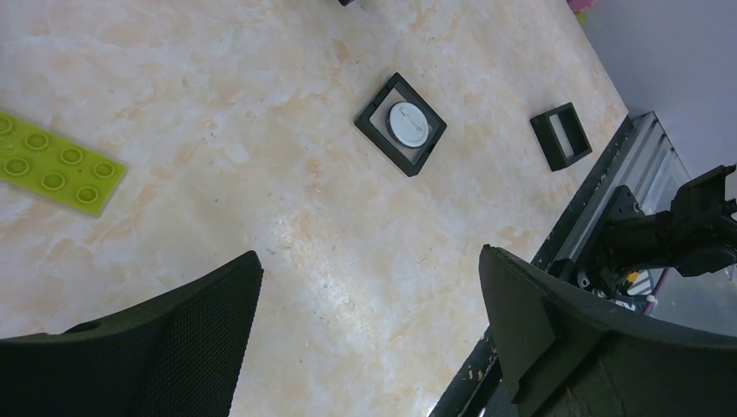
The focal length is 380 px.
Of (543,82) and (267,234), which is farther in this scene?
(543,82)

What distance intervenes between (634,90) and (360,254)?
0.616 metres

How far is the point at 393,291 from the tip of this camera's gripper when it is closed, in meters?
0.158

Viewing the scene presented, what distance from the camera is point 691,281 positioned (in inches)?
22.50

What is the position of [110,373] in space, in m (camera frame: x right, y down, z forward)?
(-0.044, 0.028, 0.062)

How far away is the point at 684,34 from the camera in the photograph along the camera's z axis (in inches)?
21.64

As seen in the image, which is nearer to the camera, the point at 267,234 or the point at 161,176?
the point at 161,176

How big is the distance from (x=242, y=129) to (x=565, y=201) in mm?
375

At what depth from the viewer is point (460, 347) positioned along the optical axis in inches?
12.69

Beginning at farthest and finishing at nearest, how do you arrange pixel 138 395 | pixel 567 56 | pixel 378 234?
pixel 567 56
pixel 378 234
pixel 138 395

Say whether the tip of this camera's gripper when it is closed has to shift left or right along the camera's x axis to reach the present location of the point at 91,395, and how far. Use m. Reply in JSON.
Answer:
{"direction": "left", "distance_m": 0.045}

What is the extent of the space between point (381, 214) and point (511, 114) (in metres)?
0.224

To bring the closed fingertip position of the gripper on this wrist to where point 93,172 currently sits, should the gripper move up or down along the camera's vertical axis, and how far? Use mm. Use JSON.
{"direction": "up", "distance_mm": 39}

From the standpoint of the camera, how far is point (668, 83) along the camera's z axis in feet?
1.957

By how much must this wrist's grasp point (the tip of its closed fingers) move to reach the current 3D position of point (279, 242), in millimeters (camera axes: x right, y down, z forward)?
(-66, 4, 111)

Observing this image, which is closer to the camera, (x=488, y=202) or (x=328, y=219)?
(x=328, y=219)

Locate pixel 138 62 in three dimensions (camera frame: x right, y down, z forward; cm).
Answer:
(-15.1, -9.4, 23.8)

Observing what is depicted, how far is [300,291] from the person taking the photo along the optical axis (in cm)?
26.1

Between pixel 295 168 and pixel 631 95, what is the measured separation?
0.640 metres

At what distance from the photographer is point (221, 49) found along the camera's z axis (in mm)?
268

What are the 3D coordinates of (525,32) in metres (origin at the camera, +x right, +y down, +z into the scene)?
(0.195, -0.228, 0.483)

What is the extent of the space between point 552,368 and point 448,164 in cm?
28.3

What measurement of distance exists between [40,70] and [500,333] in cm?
27.4

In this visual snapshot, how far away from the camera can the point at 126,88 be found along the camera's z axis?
0.231 metres

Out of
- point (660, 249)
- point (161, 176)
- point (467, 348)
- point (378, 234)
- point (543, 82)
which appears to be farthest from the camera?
point (543, 82)

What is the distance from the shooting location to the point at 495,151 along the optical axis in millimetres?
401

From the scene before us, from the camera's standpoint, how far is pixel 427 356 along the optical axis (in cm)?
30.3
